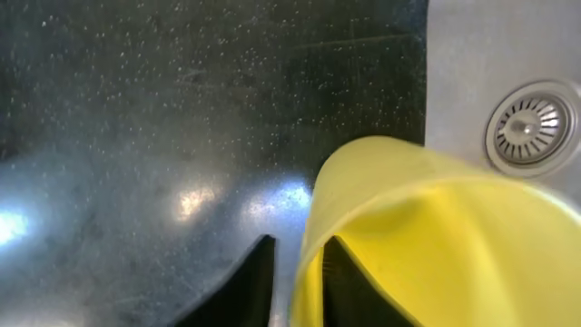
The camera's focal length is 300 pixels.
Could you work out the distance between point (69,61) and the drain at (532,127)?
About 223mm
How far from the camera would you say the drain at (532,127) is?
About 142mm
Which has more distance from the camera: point (213,302) or point (406,216)?
Point (406,216)
How far away from the viewer does point (61,167) sit?
About 148mm
